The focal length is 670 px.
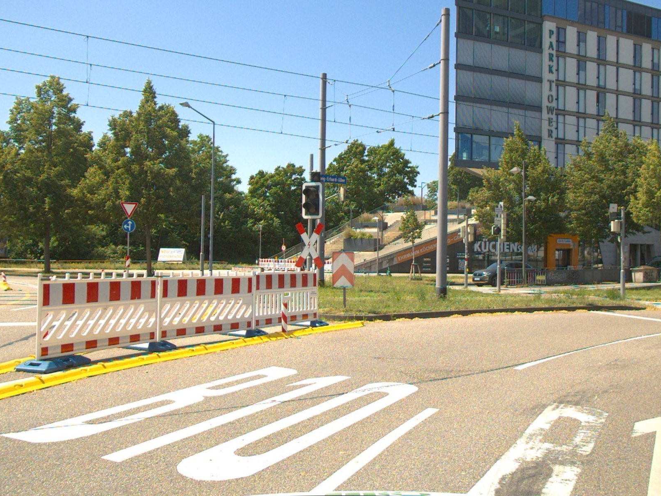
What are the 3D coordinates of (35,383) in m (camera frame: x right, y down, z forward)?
(-2.99, 1.31, 6.82)

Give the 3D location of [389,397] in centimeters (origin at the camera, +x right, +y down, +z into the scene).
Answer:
(63, 151, 706)

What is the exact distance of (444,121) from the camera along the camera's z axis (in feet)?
71.4

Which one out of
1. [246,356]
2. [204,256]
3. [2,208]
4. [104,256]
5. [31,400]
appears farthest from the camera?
[204,256]

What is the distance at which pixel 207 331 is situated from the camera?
1076cm

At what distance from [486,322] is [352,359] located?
636cm

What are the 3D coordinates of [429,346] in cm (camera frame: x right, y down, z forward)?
(165, 157, 1110)

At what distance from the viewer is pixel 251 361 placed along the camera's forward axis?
9143mm

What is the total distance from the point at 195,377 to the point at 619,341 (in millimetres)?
8756

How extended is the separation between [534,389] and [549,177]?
42958 millimetres

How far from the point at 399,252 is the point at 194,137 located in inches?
959

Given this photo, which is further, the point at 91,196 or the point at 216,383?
the point at 91,196

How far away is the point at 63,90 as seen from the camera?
4885 cm

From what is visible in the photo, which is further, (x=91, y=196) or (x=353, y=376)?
(x=91, y=196)

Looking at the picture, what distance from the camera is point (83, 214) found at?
151 ft

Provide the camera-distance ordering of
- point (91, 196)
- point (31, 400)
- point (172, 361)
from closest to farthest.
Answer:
point (31, 400), point (172, 361), point (91, 196)

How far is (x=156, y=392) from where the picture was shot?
6.86 m

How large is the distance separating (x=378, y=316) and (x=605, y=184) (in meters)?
45.0

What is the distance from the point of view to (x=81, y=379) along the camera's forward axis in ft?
24.4

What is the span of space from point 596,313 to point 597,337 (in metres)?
6.16

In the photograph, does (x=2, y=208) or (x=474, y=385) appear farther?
(x=2, y=208)

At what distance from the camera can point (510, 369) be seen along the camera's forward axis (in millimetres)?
9226

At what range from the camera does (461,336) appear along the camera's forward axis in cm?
1257
